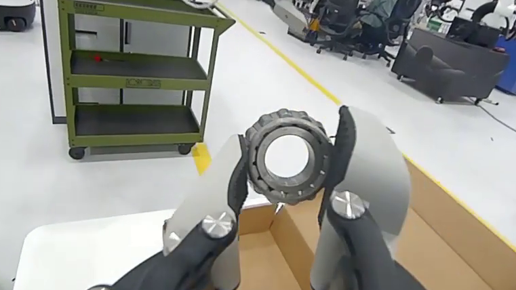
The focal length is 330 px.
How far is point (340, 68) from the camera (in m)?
3.656
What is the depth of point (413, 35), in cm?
330.9
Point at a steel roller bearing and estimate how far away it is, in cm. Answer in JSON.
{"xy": [281, 190], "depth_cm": 12.5}
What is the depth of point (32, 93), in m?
2.013
